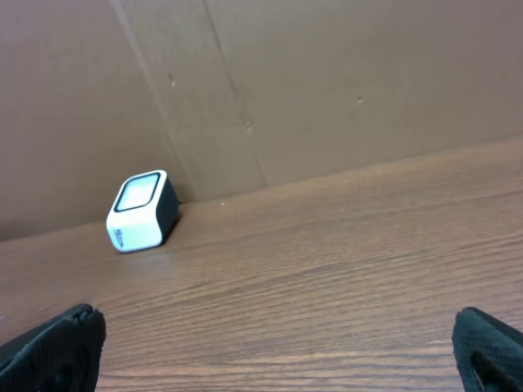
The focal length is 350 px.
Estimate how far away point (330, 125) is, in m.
0.595
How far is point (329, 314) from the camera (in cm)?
34.0
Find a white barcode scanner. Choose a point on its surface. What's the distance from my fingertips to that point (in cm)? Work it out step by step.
Where the fingertips would meet: pixel (284, 323), depth ~ 9.5 cm
White barcode scanner: pixel (144, 211), depth ~ 55.2 cm
Forward = object depth - fingertip depth = 55.2 - 9.5 = 45.7 cm
Right of the fingertips ~ -22.1 cm
Down from the fingertips ~ -0.7 cm
Straight-line distance = sqrt(forward**2 + right**2 + down**2) = sqrt(45.7**2 + (-22.1)**2 + (-0.7)**2) = 50.8 cm
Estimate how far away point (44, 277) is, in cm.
58.4
